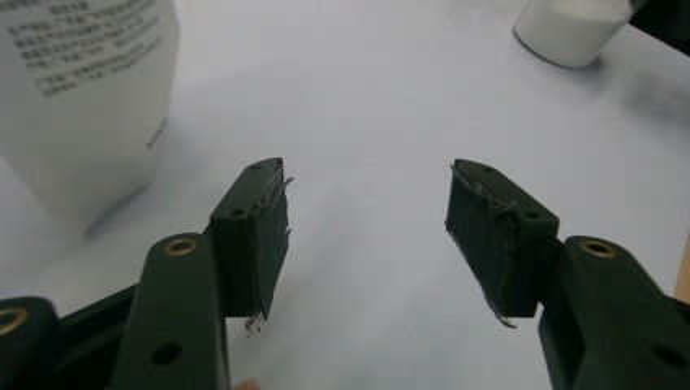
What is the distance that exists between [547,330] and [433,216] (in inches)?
4.19

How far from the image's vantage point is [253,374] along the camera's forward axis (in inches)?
4.66

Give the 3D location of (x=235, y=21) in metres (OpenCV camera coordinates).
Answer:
(-0.074, -0.118, 0.238)

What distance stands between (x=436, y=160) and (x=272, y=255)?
0.453 feet

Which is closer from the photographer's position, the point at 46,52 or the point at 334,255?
the point at 46,52

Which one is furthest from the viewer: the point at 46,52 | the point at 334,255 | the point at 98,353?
the point at 334,255

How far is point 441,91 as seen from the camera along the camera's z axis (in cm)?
24.8

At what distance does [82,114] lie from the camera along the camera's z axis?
0.11 m

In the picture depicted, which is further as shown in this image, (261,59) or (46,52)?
(261,59)

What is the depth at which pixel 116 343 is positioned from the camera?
66 millimetres

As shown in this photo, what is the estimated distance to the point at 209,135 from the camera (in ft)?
0.57

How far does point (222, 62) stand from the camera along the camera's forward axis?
0.21 meters

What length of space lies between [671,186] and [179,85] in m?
0.33

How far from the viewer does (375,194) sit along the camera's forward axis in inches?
7.00

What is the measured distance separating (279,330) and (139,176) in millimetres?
83

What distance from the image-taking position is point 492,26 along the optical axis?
1.108ft

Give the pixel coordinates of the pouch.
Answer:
[80,98]

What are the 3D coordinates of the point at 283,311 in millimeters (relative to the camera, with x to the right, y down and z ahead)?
(-23, 44, 133)
